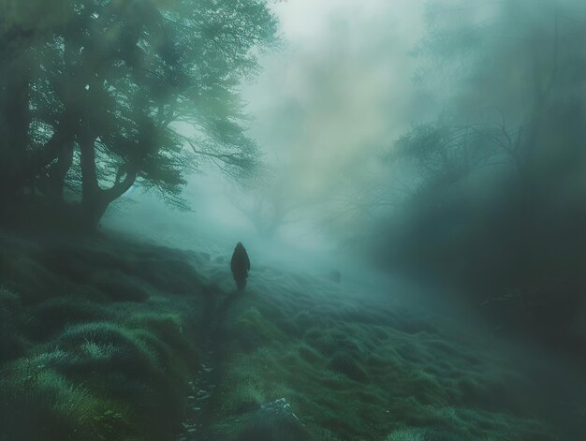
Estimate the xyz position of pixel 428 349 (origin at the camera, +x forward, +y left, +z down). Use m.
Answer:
(18.84, -7.07, 6.75)

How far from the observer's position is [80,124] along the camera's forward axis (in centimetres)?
1480

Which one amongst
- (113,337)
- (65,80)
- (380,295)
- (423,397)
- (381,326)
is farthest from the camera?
(380,295)

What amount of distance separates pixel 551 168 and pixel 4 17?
23.4 metres

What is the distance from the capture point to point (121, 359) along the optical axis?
6863 millimetres

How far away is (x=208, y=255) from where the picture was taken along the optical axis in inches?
1209

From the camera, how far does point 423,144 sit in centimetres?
1961

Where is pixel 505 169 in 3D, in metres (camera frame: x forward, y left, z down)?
(21.86, -12.92, -3.07)

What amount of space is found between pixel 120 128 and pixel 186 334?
963cm

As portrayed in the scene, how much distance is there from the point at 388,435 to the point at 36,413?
6916 millimetres

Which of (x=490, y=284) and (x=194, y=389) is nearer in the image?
(x=194, y=389)

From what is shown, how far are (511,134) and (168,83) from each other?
17920mm

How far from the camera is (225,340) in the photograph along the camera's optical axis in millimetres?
11734

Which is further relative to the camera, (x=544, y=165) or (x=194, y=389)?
(x=544, y=165)

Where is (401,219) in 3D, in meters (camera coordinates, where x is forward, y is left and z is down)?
(29.86, -8.96, -0.08)

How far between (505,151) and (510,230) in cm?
459

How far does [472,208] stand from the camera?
77.9 feet

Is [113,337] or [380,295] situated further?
[380,295]

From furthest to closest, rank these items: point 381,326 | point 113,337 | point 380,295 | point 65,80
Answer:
1. point 380,295
2. point 381,326
3. point 65,80
4. point 113,337

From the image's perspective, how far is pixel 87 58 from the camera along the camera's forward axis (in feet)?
47.6

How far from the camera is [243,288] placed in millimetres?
18922

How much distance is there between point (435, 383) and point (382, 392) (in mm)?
3125

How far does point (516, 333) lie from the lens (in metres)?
19.2
